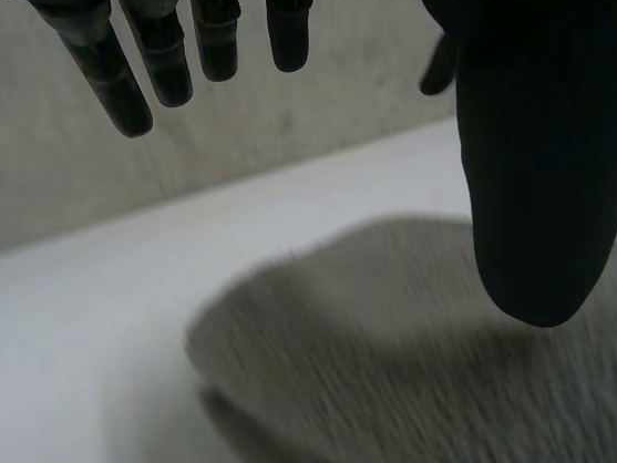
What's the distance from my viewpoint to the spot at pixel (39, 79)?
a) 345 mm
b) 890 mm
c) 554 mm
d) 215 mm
c
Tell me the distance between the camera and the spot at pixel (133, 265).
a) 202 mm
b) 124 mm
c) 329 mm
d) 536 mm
d
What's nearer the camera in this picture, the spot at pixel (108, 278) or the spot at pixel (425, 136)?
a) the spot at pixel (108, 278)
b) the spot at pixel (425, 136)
a
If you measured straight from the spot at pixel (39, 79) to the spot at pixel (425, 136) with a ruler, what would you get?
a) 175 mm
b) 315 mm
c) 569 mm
c
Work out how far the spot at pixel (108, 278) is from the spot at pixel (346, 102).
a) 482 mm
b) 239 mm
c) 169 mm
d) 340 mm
a
